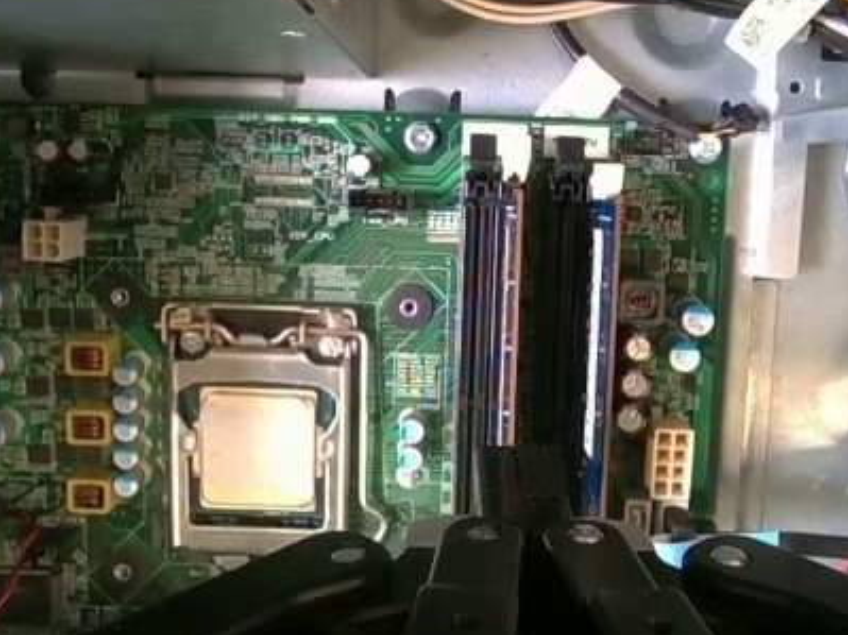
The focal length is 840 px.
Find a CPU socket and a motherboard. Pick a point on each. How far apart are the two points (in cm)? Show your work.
CPU socket: pixel (268, 379), depth ≈ 21.4 cm
Motherboard: pixel (117, 351), depth ≈ 21.6 cm
Offset across the image ≈ 4.0 cm
Depth offset = 21.6 − 21.4 = 0.2 cm
Total distance = √(offset across the image² + depth offset²) = √(4.0² + 0.2²) = 4.0 cm
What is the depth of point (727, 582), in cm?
10.6
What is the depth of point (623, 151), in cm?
21.3
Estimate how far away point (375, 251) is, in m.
0.215
